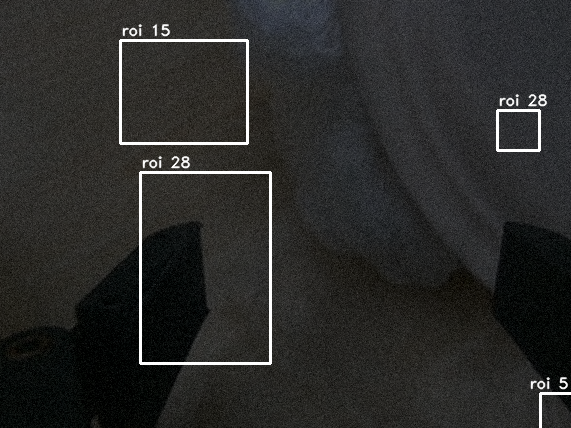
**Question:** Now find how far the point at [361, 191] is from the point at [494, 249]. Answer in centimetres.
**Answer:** Roughly 3.6 centimeters.

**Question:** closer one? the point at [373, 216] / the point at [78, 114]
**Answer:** That's the point at [373, 216].

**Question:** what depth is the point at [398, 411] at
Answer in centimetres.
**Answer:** Maybe 12.8 centimeters.

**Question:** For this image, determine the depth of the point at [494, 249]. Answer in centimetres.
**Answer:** 10.0 centimeters.

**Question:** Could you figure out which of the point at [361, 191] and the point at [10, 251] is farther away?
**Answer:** The point at [10, 251] is the farther one.

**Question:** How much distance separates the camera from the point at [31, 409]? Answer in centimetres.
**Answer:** It's 5.2 centimeters away.

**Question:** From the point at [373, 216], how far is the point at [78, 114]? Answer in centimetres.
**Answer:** ~13.8 centimeters

